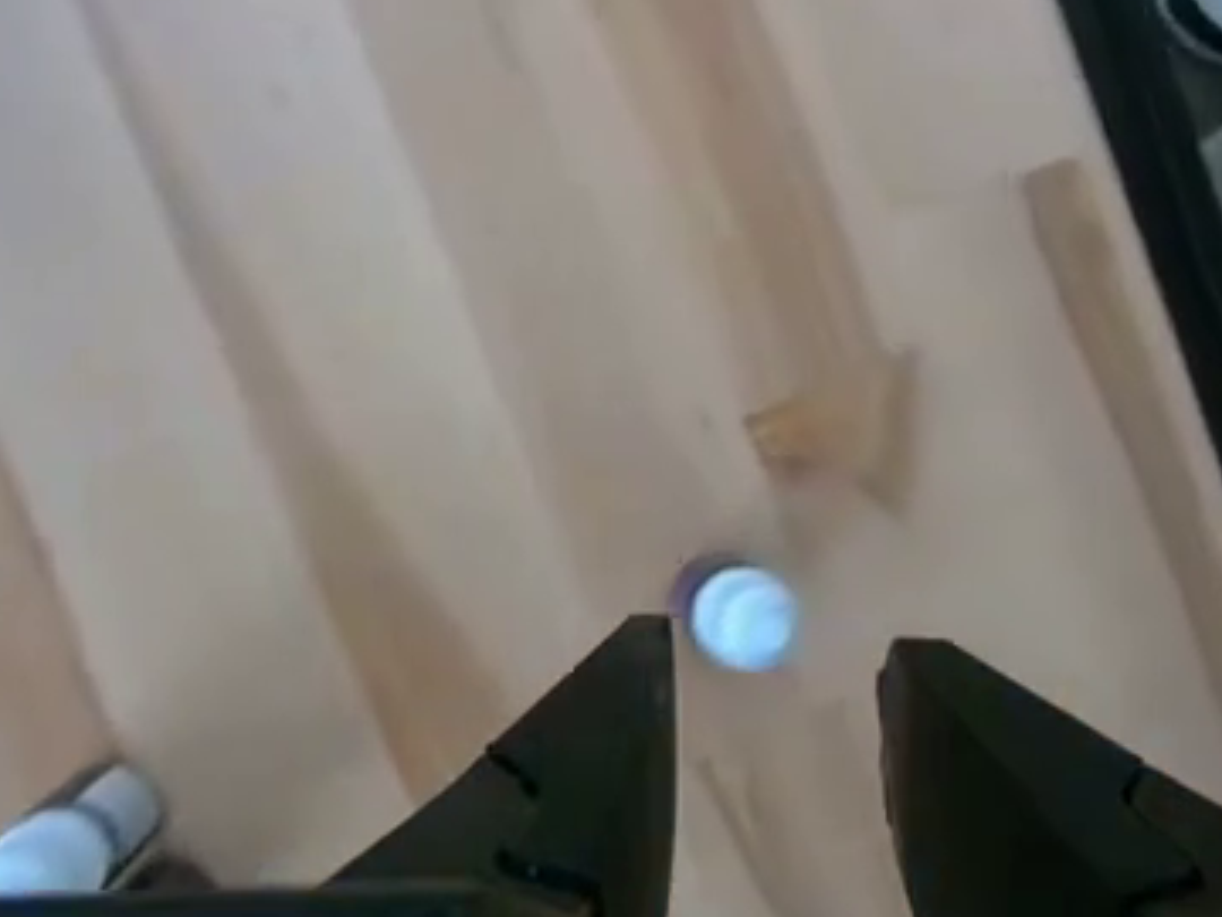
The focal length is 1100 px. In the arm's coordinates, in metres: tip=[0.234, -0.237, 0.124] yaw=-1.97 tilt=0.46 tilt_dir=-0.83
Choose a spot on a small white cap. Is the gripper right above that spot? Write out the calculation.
Small white cap: at (741, 616)
Spot straight below the gripper: (629, 610)
Offset right in the image ≈ 0.014 m
Offset up in the image ≈ 0.000 m
Image right, in the arm's axes = (cos(yaw), sin(yaw)) = (cos(-1.97), sin(-1.97)) = (-0.389, -0.921)
Image up, in the arm's axes = (-sin(yaw), cos(yaw)) = (0.921, -0.389)
Move = offset right × image right + offset up × image up = 0.014 × (-0.389, -0.921) + 0.000 × (0.921, -0.389) = (-0.005, -0.013) m
New position = tip + move = (0.234, -0.237) + (-0.005, -0.013) = (0.229, -0.250) m
Distance to move = √((-0.005)² + (-0.013)²) = 0.014 m
Lined up (within 0.02 m)? 0.014 < 0.02, so yes
